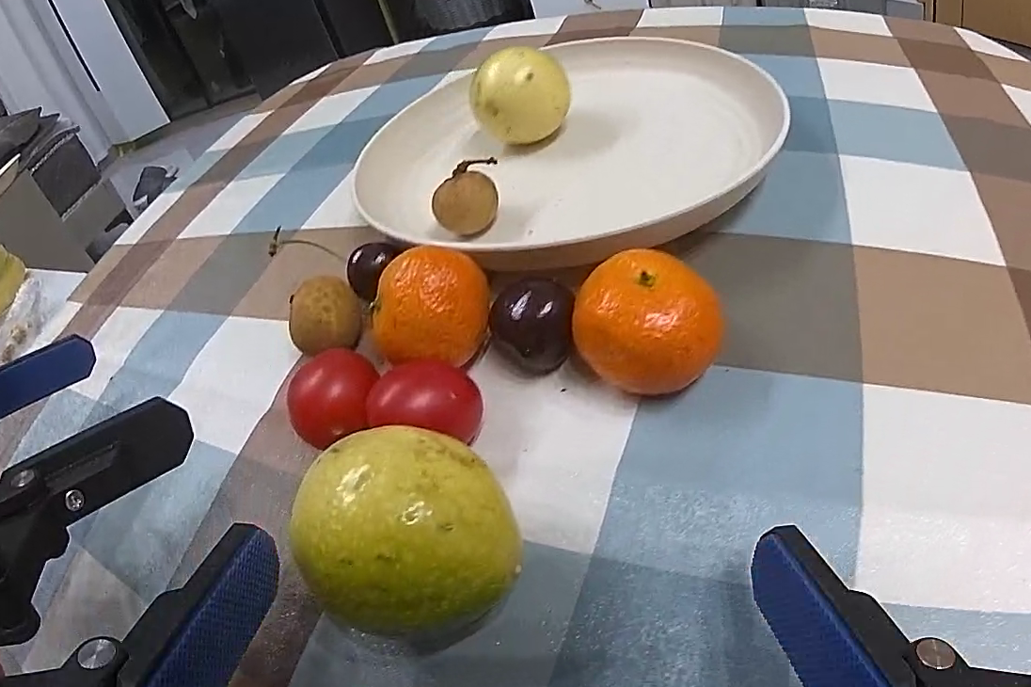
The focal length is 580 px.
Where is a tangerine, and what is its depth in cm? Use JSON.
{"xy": [647, 321], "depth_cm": 17.5}
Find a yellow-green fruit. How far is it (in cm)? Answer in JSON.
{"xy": [402, 525], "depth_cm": 12.9}
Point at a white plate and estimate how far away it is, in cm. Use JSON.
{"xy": [668, 135], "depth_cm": 30.1}
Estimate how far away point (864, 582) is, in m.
0.137
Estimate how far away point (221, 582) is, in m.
0.086
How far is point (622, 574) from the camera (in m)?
0.162
